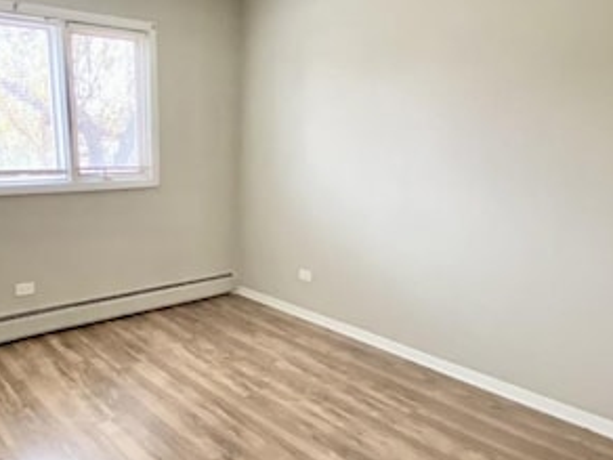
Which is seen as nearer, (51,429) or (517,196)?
(51,429)

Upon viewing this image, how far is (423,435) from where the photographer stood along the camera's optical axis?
8.81ft

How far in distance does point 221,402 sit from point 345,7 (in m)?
2.67

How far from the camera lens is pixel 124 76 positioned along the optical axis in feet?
12.6

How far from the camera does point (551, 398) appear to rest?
3.07 m

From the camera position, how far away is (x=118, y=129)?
3.84 metres

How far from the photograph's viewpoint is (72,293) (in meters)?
3.65

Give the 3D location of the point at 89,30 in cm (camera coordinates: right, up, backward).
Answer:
(-151, 136, -355)

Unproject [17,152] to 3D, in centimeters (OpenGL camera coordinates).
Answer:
(-192, 51, -328)

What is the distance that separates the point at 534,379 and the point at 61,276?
303cm

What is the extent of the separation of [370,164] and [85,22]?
84.9 inches

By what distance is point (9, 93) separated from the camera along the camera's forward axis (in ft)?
10.6

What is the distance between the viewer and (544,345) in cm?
308

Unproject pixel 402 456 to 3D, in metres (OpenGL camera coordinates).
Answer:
(0.41, -1.04, -2.49)

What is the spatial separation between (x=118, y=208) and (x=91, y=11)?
136 cm

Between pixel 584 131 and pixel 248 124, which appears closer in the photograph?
pixel 584 131

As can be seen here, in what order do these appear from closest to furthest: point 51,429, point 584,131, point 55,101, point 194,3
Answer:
point 51,429
point 584,131
point 55,101
point 194,3

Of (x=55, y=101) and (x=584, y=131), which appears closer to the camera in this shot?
(x=584, y=131)

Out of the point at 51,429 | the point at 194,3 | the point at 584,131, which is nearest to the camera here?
the point at 51,429

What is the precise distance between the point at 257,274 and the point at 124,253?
3.95ft

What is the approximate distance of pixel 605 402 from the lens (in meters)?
2.91

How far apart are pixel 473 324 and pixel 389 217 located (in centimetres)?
84

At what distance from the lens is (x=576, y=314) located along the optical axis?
2.97 metres
